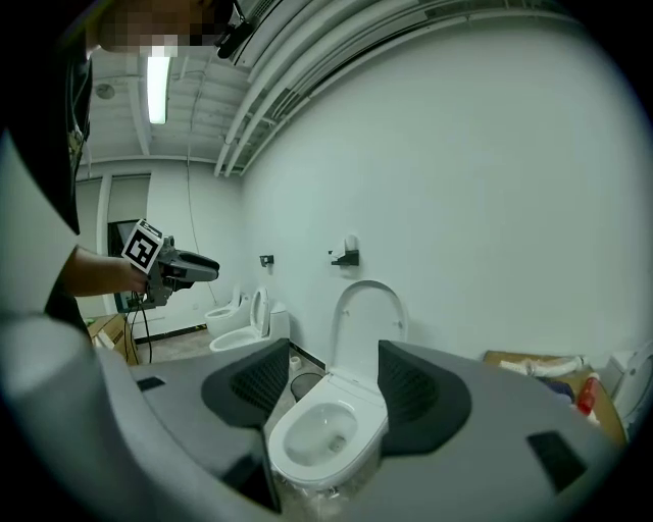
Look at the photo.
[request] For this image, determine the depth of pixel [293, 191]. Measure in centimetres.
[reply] About 131.9 cm.
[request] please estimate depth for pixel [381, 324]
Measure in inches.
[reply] About 25.3 in.
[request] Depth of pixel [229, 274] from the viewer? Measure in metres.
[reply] About 2.355 m.
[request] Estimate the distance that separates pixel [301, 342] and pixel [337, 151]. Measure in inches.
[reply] About 69.9 in.
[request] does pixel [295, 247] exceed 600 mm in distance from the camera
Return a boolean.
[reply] True
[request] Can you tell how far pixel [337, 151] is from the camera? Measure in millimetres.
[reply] About 933 mm.
